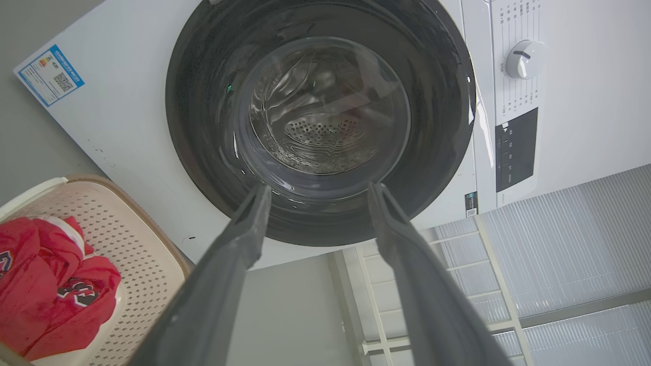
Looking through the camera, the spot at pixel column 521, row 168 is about 48.9 centimetres away.
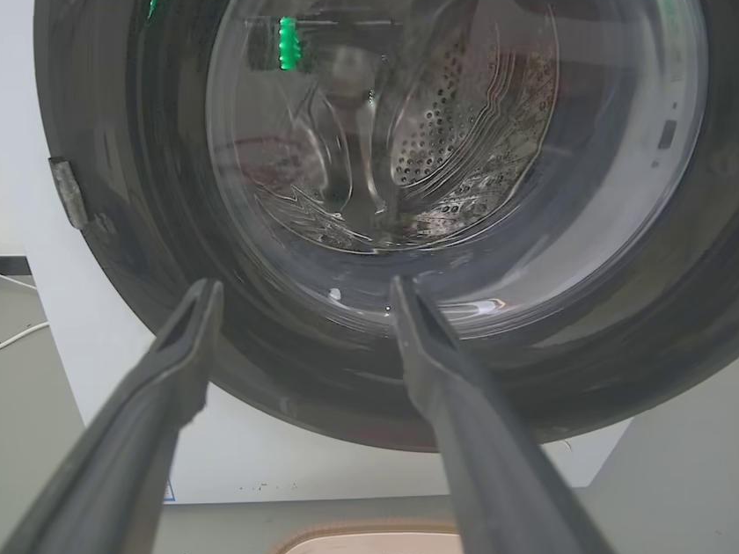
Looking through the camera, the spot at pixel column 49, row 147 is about 24.1 centimetres away.
